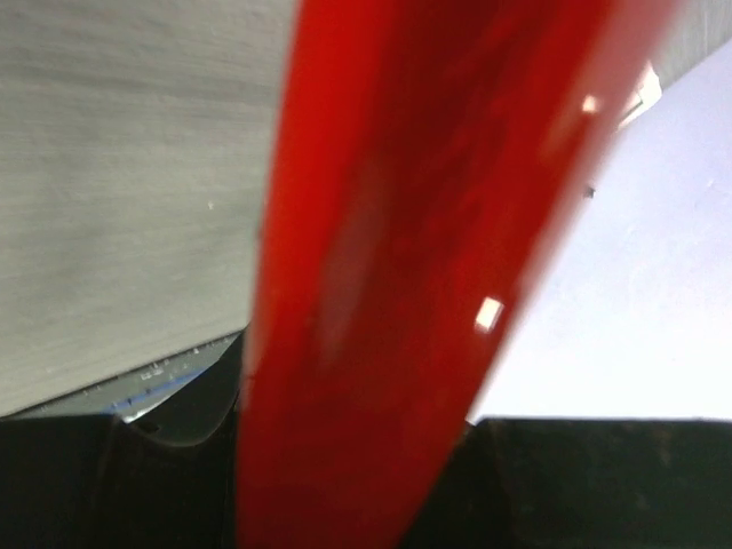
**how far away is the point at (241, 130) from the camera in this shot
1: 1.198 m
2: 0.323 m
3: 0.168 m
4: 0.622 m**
3

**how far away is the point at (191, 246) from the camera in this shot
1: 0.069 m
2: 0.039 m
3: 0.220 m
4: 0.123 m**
3

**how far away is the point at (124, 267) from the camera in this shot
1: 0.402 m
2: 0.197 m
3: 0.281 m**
2

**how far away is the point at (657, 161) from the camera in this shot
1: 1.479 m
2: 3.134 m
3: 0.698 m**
3

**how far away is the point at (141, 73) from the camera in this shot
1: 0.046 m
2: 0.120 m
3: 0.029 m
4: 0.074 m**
2

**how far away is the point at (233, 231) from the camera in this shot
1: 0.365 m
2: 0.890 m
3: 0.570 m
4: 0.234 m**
4

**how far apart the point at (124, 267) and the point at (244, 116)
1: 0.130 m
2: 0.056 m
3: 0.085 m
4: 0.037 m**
3

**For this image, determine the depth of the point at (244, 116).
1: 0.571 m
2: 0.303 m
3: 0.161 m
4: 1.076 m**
3

